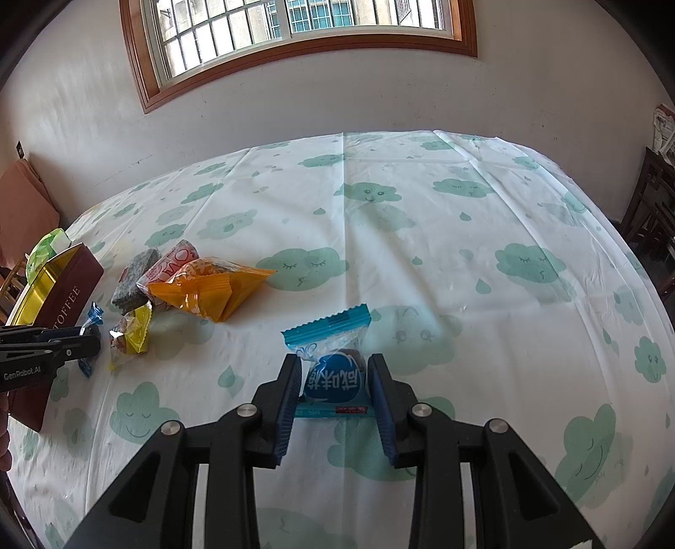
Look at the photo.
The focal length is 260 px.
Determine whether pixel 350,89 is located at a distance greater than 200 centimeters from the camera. no
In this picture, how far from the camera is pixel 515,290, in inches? approx. 5.8 inches
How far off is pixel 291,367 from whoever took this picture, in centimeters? approx. 10.1 centimeters
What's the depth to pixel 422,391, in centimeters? approx. 11.7 centimeters
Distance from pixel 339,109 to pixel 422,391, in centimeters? approx. 109.0 centimeters
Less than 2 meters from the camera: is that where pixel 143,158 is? yes
